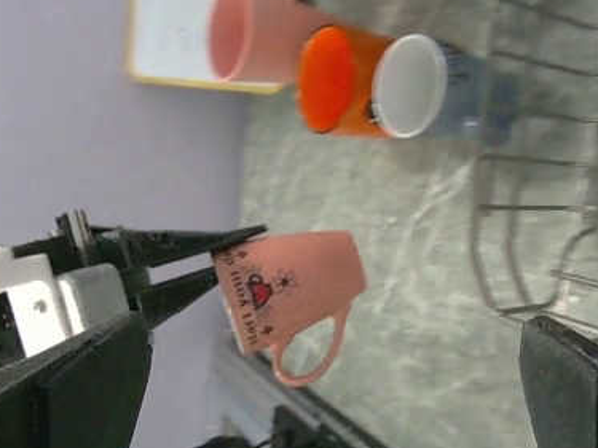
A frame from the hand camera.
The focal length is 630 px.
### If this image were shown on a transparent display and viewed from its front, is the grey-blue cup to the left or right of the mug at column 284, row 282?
right

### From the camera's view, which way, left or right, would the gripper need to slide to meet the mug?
left

